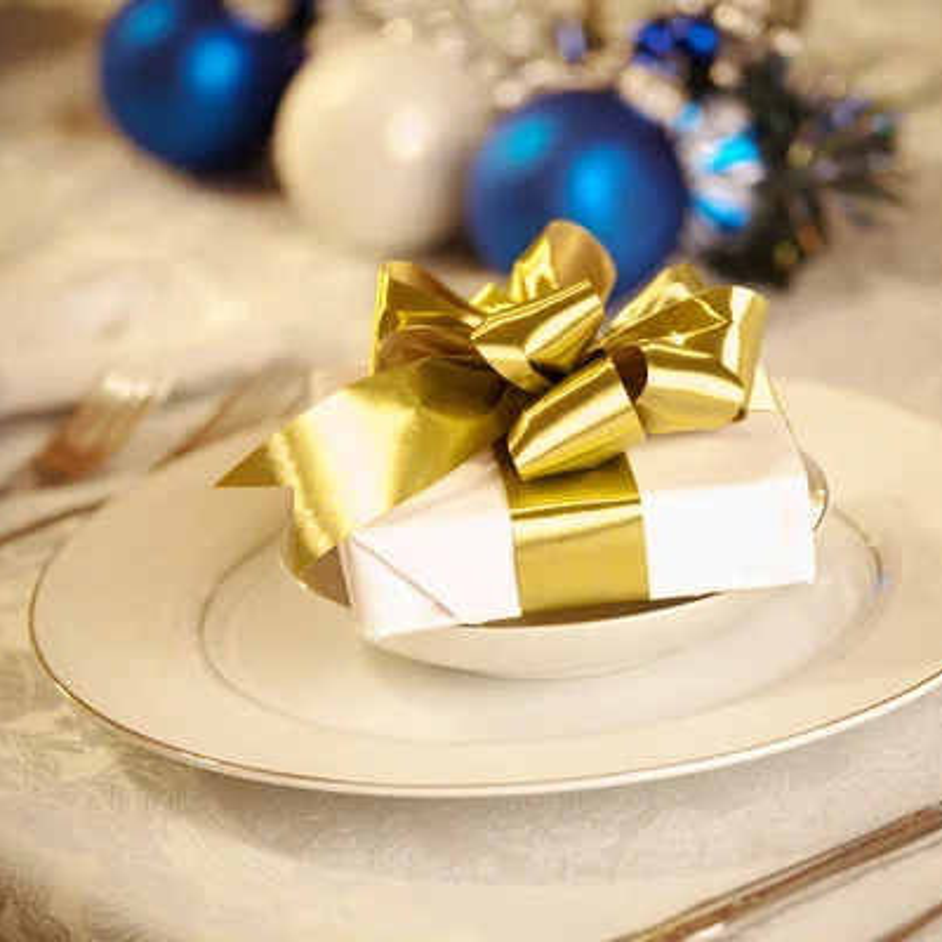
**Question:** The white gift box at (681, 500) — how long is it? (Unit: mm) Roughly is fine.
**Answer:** It comes to about 109 mm.

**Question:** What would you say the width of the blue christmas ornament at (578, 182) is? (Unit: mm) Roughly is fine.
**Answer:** About 70 mm, judging by the image.

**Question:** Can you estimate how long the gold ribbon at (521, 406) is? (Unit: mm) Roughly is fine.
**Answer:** 135 mm or so.

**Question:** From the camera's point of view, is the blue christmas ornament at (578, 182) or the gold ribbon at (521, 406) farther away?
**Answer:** The blue christmas ornament is the more distant one.

